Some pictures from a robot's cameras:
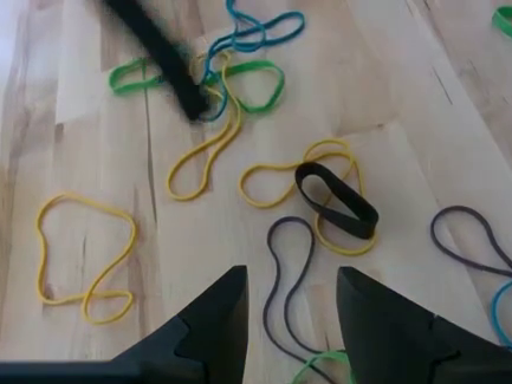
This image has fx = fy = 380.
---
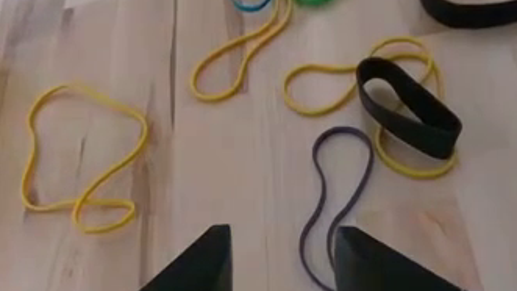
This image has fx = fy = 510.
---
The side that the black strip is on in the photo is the right.
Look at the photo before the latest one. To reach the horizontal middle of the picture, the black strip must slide left.
